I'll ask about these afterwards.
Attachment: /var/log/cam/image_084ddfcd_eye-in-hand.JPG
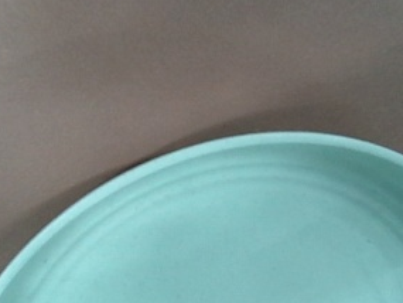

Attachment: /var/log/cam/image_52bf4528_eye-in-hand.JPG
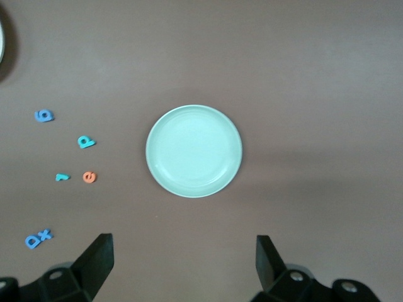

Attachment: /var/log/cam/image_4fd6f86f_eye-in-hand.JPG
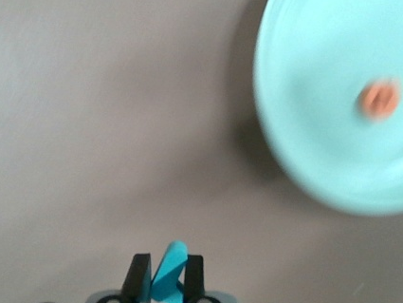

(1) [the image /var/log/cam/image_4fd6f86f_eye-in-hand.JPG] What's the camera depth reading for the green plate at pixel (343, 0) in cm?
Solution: About 23.6cm
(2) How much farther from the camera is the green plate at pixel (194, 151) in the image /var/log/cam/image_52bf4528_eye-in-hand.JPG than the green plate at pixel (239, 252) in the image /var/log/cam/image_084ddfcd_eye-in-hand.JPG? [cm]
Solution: 34.5cm
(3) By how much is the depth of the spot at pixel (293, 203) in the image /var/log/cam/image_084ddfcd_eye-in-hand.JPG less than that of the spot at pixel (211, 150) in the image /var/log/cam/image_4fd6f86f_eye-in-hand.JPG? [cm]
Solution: 6.7cm
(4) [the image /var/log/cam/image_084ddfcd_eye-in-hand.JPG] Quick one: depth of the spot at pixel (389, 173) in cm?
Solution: About 17.1cm
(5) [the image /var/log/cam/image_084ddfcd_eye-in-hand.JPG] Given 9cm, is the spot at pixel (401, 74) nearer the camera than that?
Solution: No
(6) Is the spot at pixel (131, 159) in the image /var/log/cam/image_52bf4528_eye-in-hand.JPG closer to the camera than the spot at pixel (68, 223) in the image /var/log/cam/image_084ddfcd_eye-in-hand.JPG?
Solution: No
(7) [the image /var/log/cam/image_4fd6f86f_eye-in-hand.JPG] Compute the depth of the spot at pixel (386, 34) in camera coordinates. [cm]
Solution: About 24.8cm
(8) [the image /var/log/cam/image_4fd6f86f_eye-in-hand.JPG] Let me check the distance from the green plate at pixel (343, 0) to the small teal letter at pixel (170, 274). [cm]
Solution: About 20.1cm
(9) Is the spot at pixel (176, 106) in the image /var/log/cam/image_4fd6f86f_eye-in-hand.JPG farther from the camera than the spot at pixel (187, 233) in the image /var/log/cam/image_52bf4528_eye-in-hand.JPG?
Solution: No
